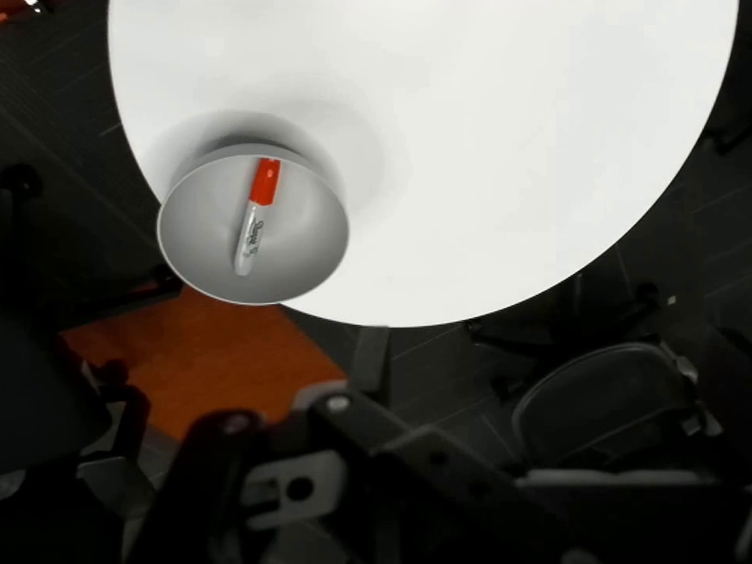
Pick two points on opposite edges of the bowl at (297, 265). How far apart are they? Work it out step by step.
Real size ≈ 16.5 cm
Opposite edges: (182, 279), (319, 175)
Size in pixels = sqrt((319 - 182)^2 + (279 - 175)^2) = 172 px
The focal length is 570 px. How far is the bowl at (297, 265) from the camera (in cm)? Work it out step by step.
Distance from the camera = focal length * real size / size in pixels = 570 * 16.5 / 172 = 54.7 cm
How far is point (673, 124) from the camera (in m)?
0.632
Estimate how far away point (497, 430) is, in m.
2.320
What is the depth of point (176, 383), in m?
1.745
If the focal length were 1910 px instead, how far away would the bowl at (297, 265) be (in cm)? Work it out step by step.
Distance from the camera = focal length * real size / size in pixels = 1910 * 16.5 / 172 = 183.2 cm
